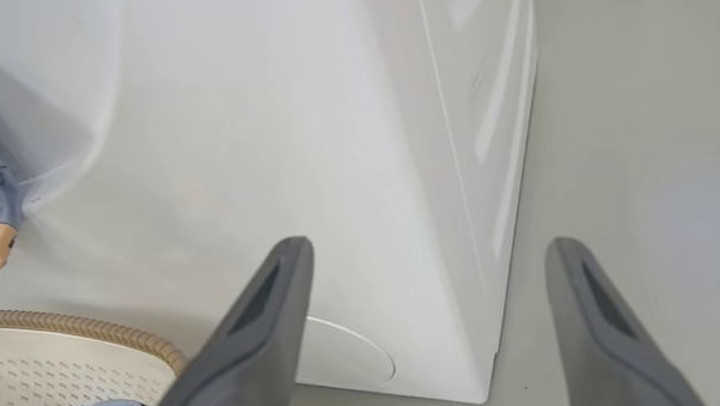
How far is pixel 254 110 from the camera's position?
9.02 inches

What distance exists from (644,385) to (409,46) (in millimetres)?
172

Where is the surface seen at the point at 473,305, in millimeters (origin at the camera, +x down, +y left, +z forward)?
(60, -68, 347)

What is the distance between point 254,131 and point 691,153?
43.4 cm

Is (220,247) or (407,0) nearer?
(407,0)

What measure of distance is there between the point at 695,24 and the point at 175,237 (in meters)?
0.59

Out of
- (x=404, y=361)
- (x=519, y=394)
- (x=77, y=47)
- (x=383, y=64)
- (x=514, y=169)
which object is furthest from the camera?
(x=514, y=169)

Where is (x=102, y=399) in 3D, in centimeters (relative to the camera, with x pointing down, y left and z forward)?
(14.9, 19.5, 47.4)

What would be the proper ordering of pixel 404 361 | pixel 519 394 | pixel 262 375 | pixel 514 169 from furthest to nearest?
pixel 514 169 → pixel 519 394 → pixel 404 361 → pixel 262 375

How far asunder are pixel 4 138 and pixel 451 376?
0.952 ft

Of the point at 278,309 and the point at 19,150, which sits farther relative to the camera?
the point at 19,150

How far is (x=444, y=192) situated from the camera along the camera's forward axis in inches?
10.84

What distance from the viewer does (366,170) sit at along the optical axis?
240 mm

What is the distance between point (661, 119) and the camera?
0.54m

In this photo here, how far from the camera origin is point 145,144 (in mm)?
264

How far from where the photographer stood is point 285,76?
0.21 m

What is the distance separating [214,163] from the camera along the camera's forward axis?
26.2 cm

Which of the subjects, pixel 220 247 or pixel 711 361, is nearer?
pixel 220 247

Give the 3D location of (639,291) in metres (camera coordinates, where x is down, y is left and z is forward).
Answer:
(0.068, -0.216, 0.439)

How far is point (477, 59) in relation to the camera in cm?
33.0

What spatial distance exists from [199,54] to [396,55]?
0.07m

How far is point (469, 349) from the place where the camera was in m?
0.35

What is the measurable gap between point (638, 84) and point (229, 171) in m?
0.48
